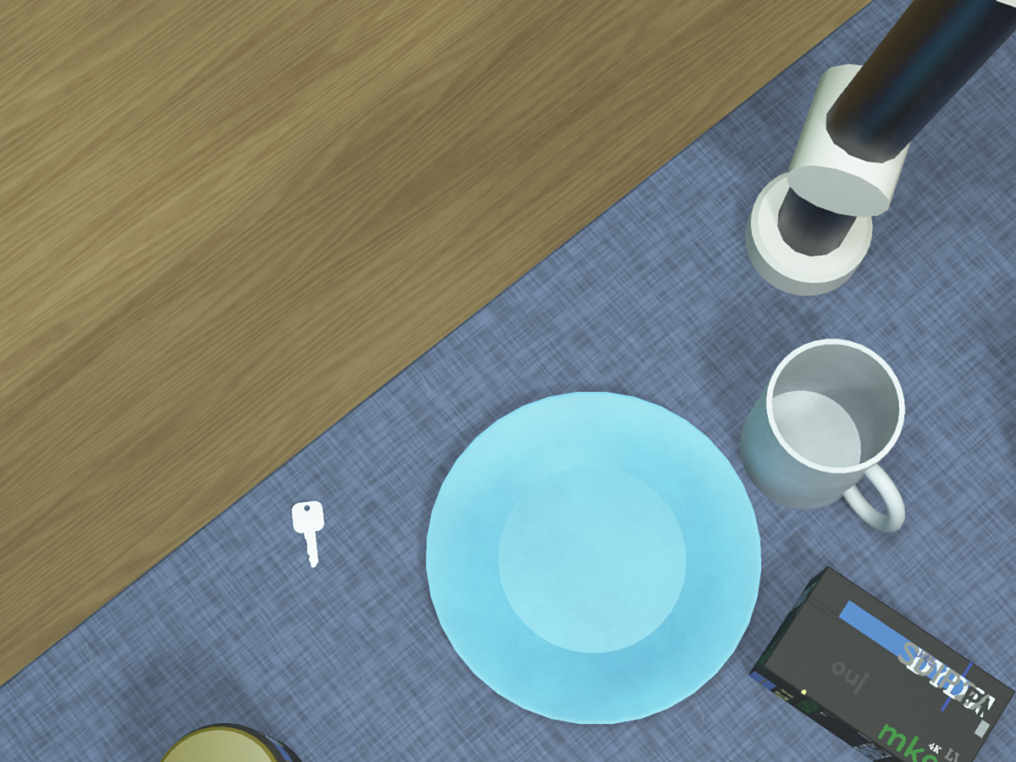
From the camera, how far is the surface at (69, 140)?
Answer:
189.6 centimetres
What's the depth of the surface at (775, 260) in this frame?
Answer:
108.5 centimetres
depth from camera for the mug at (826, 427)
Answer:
108.9 centimetres
